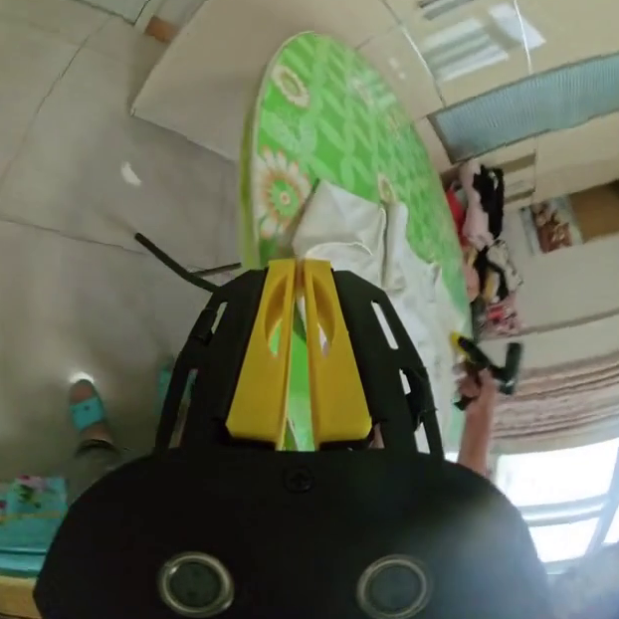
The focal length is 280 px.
Q: What's the camera's distance to pixel x=47, y=299? In cm, please.
A: 67.2
Q: Can you estimate how far pixel x=425, y=49 is from pixel x=150, y=282? In cm, please.
A: 139.9
Q: What's the distance to pixel x=150, y=282 from the camera position? In cm, please.
A: 98.5
Q: closest to cam between pixel x=118, y=250 and pixel x=483, y=317?
A: pixel x=118, y=250
Q: Is the gap between the camera and pixel x=77, y=411 smaller than 39 cm?
A: no
Q: Which is at a greater distance from the camera, pixel x=425, y=49 or pixel x=243, y=382?
A: pixel x=425, y=49
Q: So how far is pixel x=483, y=317 from pixel x=118, y=250? In cm, please.
A: 271.0
